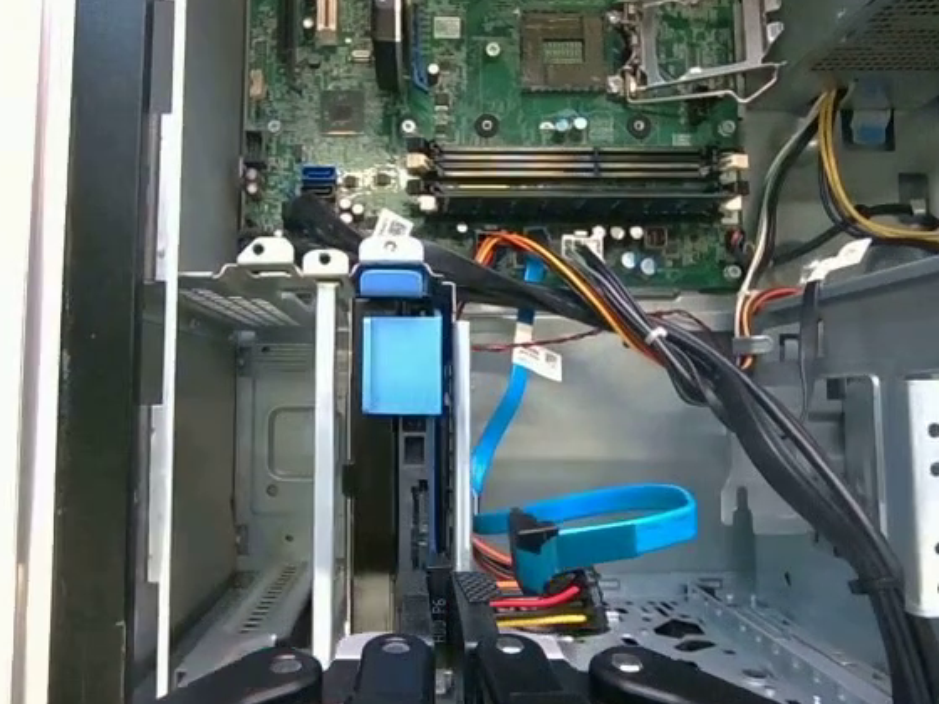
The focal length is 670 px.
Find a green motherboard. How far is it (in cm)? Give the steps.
Pixel: (515, 49)
Edges: (248, 102), (739, 114)
Span in the image = sqrt((739 - 248)^2 + (114 - 102)^2) = 491 px
Physical span: about 24.2 cm
Depth = focal length * physical span / span in the image = 670 * 24.2 / 491 = 33.0 cm
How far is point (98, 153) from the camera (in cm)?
16.7
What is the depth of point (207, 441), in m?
0.276
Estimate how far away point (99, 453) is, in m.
0.161
